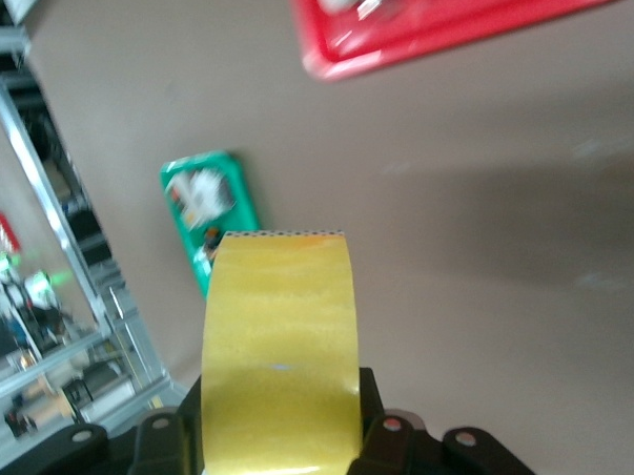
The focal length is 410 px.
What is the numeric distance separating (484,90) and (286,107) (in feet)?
0.913

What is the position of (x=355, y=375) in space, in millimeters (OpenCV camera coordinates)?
(12, 43, 126)

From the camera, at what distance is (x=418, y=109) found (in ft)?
1.472

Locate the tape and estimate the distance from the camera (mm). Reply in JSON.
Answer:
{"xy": [281, 354], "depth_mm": 127}

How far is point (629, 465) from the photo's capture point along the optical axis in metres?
0.446

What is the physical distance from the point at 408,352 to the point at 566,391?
20.9cm

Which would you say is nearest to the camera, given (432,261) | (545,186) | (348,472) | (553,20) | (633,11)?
(348,472)

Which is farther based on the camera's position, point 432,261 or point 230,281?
point 432,261

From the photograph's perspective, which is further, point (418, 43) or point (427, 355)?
point (427, 355)

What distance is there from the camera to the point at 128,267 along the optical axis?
1.307 meters

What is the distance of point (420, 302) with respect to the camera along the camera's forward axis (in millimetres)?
555

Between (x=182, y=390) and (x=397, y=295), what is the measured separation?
1.153 meters

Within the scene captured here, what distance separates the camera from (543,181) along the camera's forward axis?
393mm

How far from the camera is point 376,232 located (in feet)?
1.831

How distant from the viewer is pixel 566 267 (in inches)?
16.11

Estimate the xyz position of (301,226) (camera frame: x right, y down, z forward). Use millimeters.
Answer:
(-25, -18, 658)

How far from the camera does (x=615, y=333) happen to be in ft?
1.318

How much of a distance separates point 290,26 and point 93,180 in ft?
3.111
